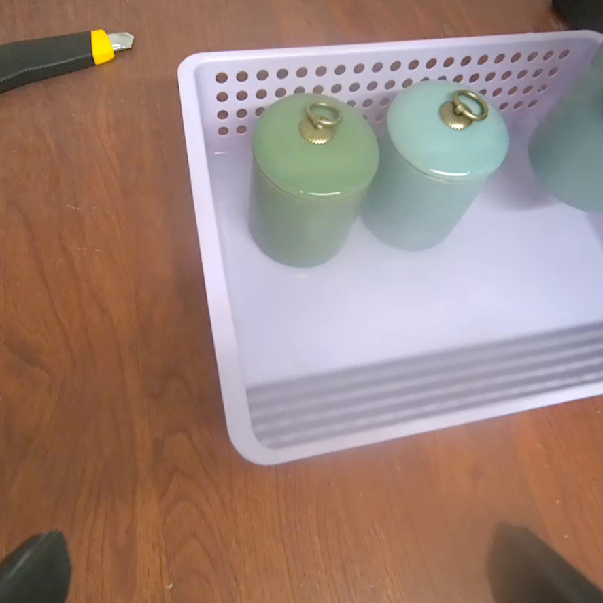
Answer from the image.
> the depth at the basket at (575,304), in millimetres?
350 millimetres.
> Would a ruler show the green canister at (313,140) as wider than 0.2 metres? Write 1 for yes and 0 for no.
0
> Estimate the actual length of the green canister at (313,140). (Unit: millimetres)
109 millimetres.
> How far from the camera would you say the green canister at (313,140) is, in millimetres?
274 millimetres.
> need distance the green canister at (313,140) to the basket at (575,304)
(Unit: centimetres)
23.9 centimetres.
